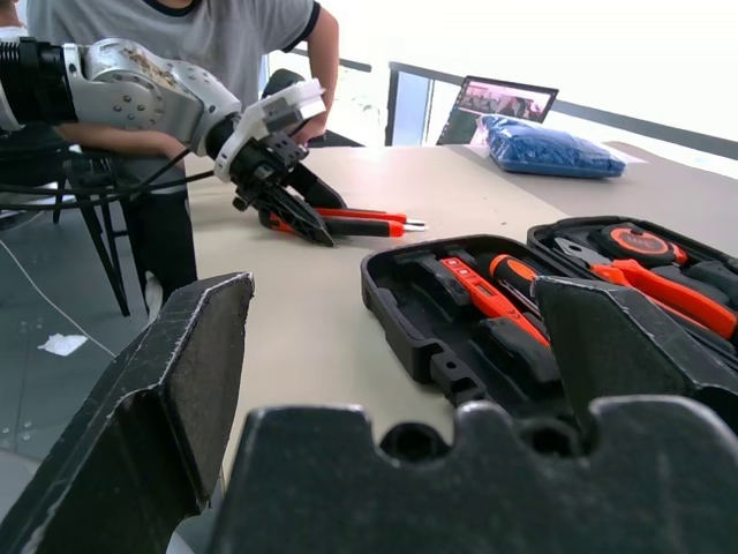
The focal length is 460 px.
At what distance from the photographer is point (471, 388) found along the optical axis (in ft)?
0.714

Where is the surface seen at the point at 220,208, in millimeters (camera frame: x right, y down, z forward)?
(-140, -64, 448)

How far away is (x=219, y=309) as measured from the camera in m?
0.078

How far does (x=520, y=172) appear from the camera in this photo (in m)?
0.637

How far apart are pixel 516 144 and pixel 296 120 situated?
36.1 centimetres

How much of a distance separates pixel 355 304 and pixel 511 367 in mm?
117

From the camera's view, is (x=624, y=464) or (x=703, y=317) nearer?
(x=624, y=464)

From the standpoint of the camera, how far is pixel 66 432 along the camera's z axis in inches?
2.15

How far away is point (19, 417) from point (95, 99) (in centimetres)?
112.5

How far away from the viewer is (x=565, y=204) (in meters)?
0.534

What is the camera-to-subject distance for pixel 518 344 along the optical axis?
25.0cm

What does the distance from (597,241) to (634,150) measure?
1.811 ft

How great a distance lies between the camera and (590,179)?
2.086ft

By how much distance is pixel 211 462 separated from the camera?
0.229 ft

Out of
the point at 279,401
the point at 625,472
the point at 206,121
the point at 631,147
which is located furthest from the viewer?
the point at 631,147

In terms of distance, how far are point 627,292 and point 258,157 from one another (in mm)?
333

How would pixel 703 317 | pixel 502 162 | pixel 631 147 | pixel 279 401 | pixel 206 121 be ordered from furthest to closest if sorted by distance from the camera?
pixel 631 147 > pixel 502 162 > pixel 206 121 > pixel 703 317 > pixel 279 401

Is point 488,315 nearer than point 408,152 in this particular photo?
Yes

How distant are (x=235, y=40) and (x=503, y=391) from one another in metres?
0.836

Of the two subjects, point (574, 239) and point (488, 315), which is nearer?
point (488, 315)

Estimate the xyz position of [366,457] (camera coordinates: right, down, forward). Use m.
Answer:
(0.000, 0.019, 0.047)

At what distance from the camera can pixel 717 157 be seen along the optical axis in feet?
2.604

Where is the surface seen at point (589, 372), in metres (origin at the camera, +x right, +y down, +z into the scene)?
(0.039, 0.017, 0.079)
